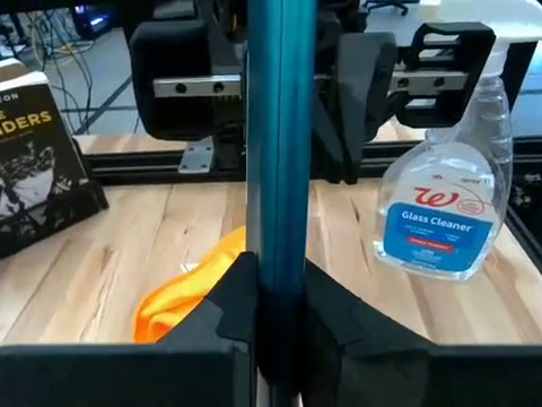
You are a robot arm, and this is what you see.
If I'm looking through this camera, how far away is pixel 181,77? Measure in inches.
7.4 in
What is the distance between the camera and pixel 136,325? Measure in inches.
13.8 in
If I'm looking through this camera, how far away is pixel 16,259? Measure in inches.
18.0 in
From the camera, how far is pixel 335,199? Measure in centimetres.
52.8 cm
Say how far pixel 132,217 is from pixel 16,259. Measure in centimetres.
16.0 cm
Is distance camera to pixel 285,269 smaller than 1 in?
Nope
